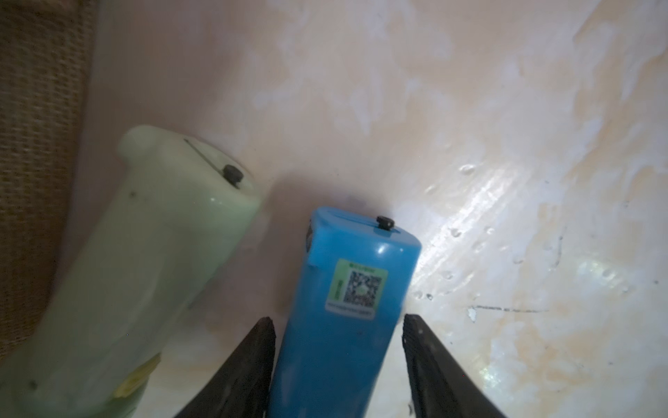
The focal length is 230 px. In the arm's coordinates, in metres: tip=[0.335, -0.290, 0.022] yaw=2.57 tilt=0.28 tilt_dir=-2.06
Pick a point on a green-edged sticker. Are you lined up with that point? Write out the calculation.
Green-edged sticker: at (358, 282)
Spot straight below the gripper: (336, 332)
Error right in the image ≈ 0.008 m
Error up in the image ≈ 0.032 m
Image right, in the arm's axes = (cos(yaw), sin(yaw)) = (cos(2.57), sin(2.57)) = (-0.841, 0.541)
Image up, in the arm's axes = (-sin(yaw), cos(yaw)) = (-0.541, -0.841)
Move = error right * image right + error up * image up = 0.008 * (-0.841, 0.541) + 0.032 * (-0.541, -0.841) = (-0.024, -0.023) m
Target = tip + move = (0.335, -0.290) + (-0.024, -0.023) = (0.311, -0.313) m
Length of the move = sqrt((-0.024)^2 + (-0.023)^2) = 0.033 m
Lined up (within 0.02 m)? 0.033 >= 0.02, so no
